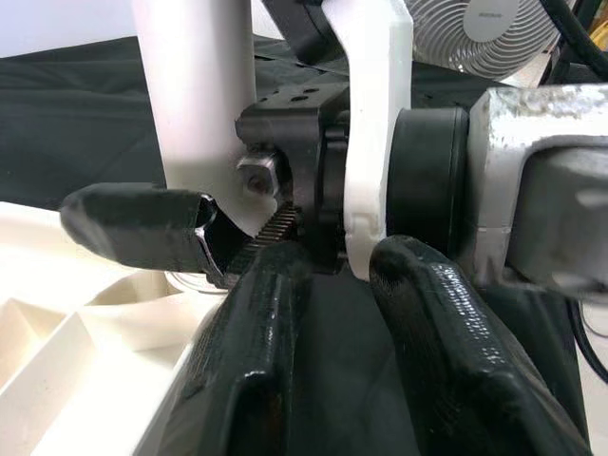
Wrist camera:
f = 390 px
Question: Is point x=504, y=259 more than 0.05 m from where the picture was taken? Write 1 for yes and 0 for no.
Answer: 1

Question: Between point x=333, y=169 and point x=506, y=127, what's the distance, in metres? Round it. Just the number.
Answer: 0.04

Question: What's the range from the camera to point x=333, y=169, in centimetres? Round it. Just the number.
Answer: 10

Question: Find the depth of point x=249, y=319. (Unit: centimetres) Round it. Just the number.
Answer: 6

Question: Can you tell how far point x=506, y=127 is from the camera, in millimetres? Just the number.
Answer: 87

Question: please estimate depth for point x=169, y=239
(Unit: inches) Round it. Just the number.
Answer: 4

